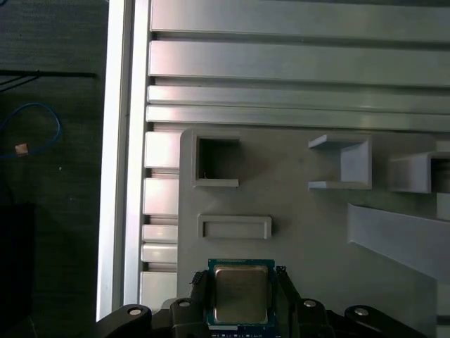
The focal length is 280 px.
The small square silver-topped cpu less wide than 0.7 inches? Answer: nope
